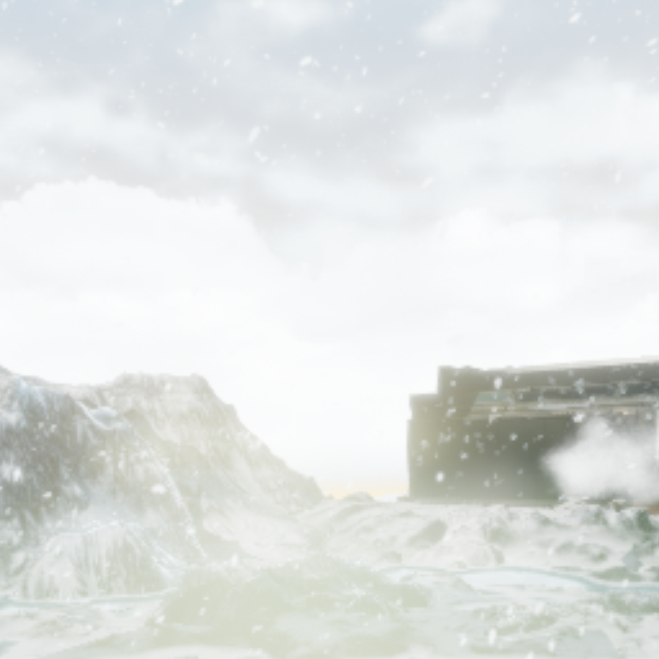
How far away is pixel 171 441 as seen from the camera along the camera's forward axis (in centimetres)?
2701

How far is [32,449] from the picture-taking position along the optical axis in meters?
22.1

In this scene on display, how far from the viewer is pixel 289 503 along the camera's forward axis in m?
27.0

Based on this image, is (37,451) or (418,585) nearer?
(418,585)

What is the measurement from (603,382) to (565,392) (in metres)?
4.53

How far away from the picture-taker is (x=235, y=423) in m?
28.9

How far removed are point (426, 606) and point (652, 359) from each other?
52.1 ft

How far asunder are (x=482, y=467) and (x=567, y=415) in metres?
3.37

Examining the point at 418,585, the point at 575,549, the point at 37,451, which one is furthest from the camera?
the point at 37,451

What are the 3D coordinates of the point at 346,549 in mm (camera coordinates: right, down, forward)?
(441, 6205, 22044)

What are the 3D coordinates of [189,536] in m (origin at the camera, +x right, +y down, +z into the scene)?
(-3.81, 5.71, 21.43)

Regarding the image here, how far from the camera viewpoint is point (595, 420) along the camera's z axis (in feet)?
83.0

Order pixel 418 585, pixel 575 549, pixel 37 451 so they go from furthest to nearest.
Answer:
pixel 37 451
pixel 575 549
pixel 418 585

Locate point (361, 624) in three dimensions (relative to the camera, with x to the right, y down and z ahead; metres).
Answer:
(0.49, 4.63, 12.19)

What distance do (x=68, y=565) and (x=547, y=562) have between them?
11244mm

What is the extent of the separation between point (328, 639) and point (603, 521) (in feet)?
37.3

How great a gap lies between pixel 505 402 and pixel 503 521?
716 centimetres

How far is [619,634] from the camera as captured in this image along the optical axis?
12.1 metres

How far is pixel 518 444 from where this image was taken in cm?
2680

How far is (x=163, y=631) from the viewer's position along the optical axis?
1239 cm

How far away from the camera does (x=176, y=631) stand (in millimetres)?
12450

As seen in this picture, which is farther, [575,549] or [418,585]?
[575,549]
